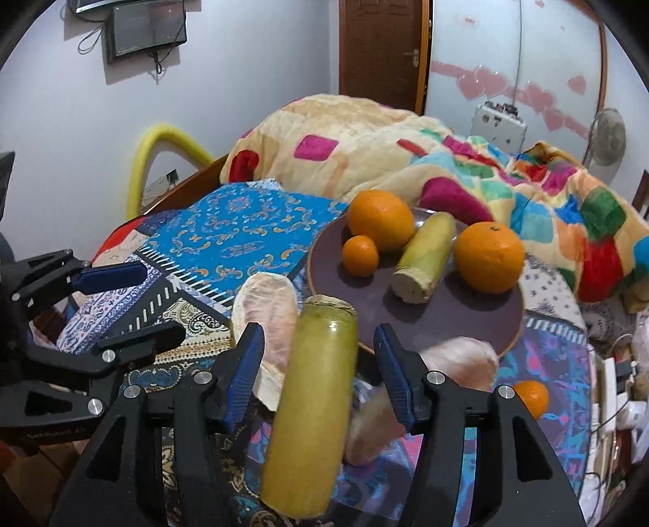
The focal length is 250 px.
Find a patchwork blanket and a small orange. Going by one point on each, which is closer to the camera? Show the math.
Patchwork blanket: pixel (334, 147), depth ~ 50.8 cm
Small orange: pixel (359, 249), depth ~ 19.0 cm
Compare the depths: 19.0 < 50.8
Closer: small orange
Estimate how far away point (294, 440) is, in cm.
8.8
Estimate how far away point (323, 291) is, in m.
0.18
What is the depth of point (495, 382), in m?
0.13
